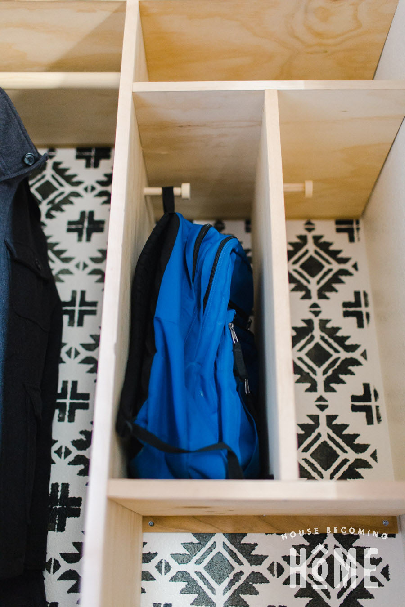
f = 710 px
Estimate the distance between the camera and the spot at 329,288.
a. 141 centimeters b. 302 centimeters c. 1373 centimeters d. 643 centimeters
a. 141 centimeters

distance from camera to the wooden dowel rod at 175,190?
a. 17 centimeters b. 34 centimeters c. 131 centimeters d. 67 centimeters
c. 131 centimeters

How far do you reckon the blue backpack at 191,358 is from the wooden dowel rod at 175,190?
a. 6 centimeters b. 34 centimeters c. 11 centimeters d. 19 centimeters
b. 34 centimeters

